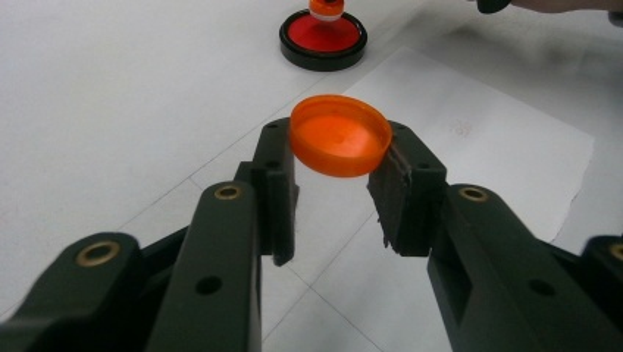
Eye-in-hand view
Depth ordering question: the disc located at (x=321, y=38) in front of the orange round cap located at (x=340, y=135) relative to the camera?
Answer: no
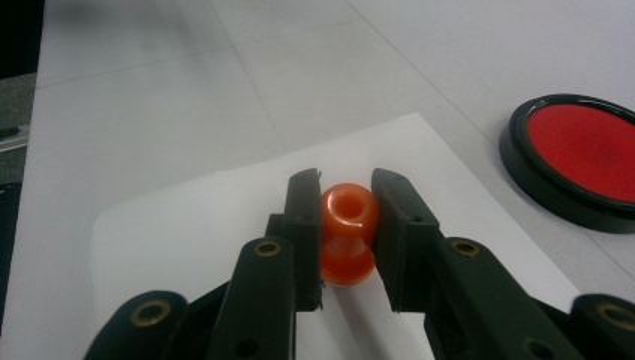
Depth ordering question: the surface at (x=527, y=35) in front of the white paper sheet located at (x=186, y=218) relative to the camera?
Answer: no
